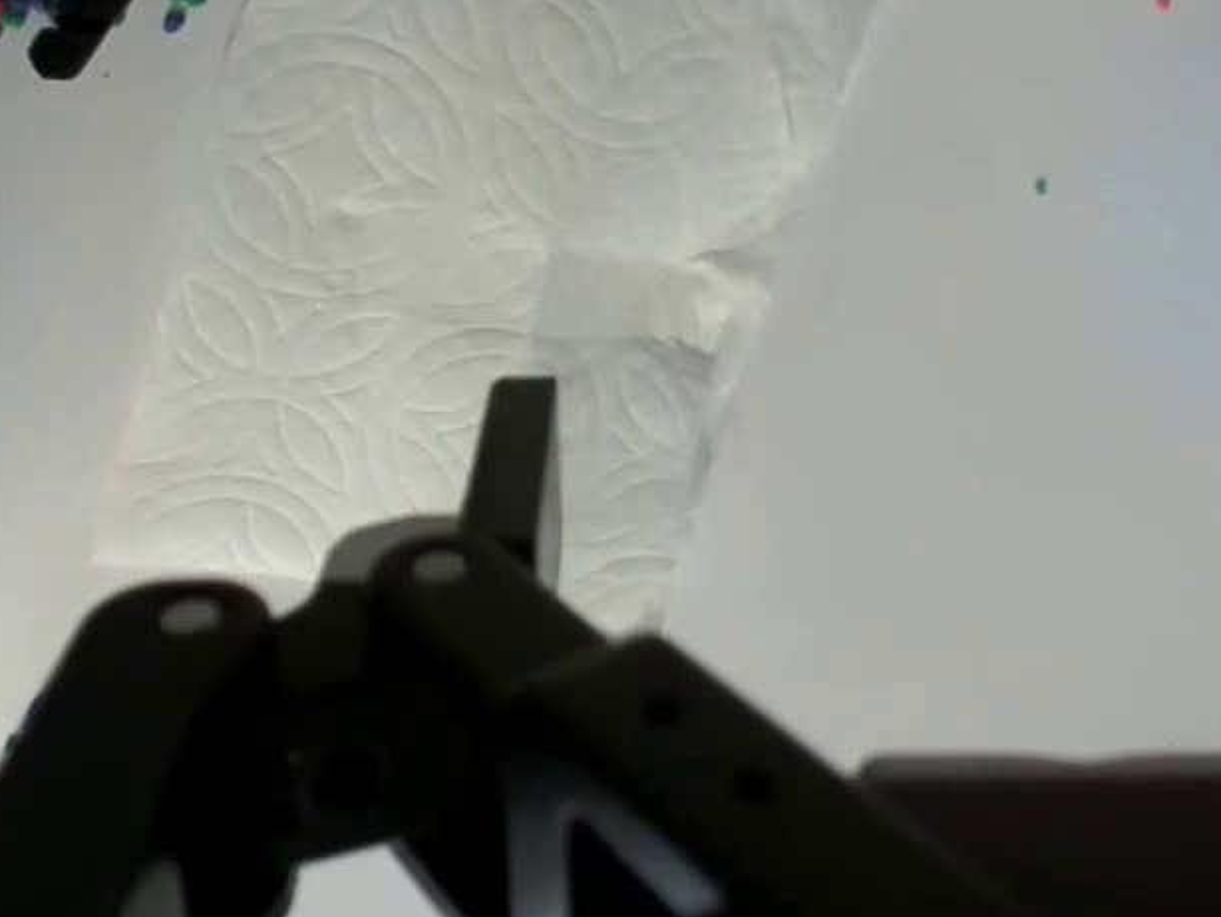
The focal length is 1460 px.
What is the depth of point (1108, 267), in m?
0.398
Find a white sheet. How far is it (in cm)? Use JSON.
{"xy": [510, 136], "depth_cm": 33.0}
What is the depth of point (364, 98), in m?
0.317
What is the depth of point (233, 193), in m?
0.315
